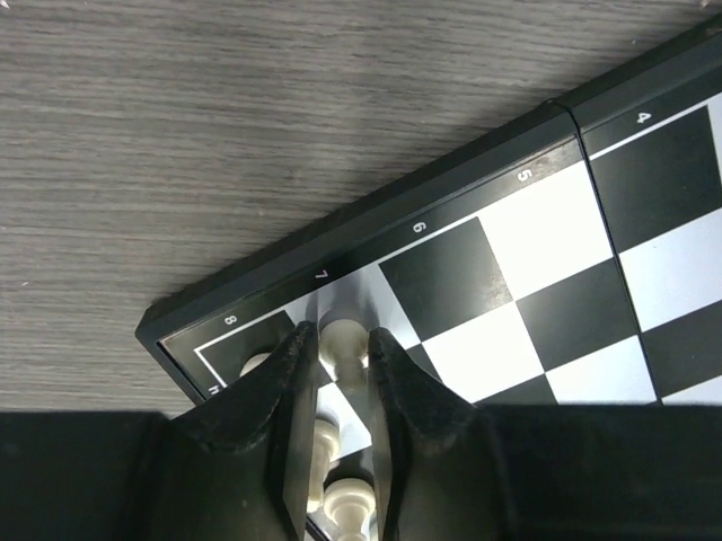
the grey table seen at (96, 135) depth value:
5.4 in
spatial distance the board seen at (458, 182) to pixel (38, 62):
4.6 in
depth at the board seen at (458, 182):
5.3 in
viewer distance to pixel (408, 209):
5.4 in
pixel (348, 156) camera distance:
5.7 in
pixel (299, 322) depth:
5.4 in
